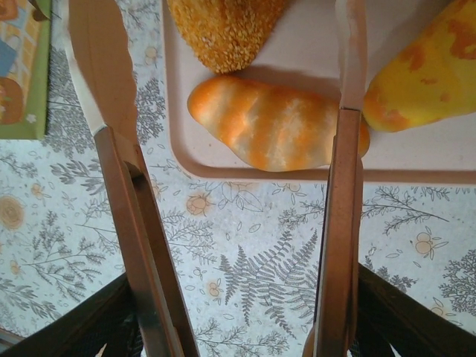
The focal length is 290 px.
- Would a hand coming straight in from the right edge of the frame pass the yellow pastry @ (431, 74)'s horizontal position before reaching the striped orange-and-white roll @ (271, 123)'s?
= yes
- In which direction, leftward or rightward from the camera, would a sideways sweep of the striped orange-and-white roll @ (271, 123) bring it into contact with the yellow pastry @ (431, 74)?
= rightward
